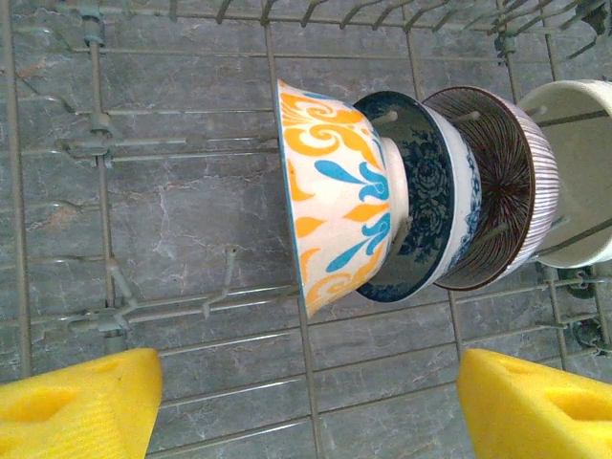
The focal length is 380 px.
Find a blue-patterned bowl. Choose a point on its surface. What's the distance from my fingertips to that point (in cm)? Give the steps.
Where the fingertips would meet: pixel (311, 367), depth: about 9.3 cm
Blue-patterned bowl: pixel (441, 166), depth: about 16.6 cm
Ahead = object depth - fingertip depth = 16.6 - 9.3 = 7.3 cm
Right of the fingertips: about 5.8 cm
Down from the fingertips: about -6.2 cm
Total distance = sqrt(ahead^2 + right^2 + down^2) = sqrt(7.3^2 + 5.8^2 + (-6.2)^2) = 11.2 cm
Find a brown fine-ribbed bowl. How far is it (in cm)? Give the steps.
Position in the image: (517, 166)
Edge pixels: (488, 92), (500, 278)
Apparent size = sqrt((500 - 488)^2 + (278 - 92)^2) = 186 px
Actual size: about 9.2 cm
Distance = focal length * actual size / apparent size = 380 * 9.2 / 186 = 18.8 cm
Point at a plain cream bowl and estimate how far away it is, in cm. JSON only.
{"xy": [580, 143], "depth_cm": 22.6}
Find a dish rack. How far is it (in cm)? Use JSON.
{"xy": [98, 134], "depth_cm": 23.2}
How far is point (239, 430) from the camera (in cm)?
24.8
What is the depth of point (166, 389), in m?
0.240
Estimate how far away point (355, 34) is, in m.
0.313
